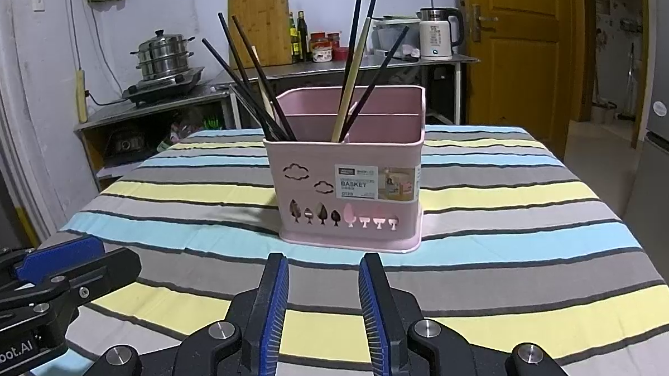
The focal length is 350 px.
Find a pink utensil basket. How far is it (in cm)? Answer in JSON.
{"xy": [352, 194], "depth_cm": 31.0}
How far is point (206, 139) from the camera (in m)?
0.718
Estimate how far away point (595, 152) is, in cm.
202.0
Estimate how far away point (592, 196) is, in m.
0.329
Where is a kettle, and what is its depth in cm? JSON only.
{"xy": [436, 39], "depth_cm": 133.7}
